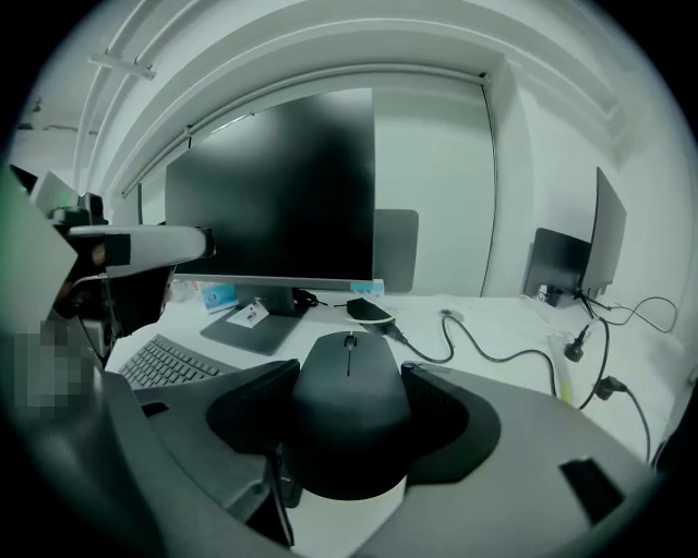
[request] Estimate the real-world distance between the mouse near (349, 409) and point (265, 166). Reply in plain English.
[reply] Estimated: 30.9 cm.
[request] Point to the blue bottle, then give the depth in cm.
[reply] I don't see the blue bottle anywhere in the frame.
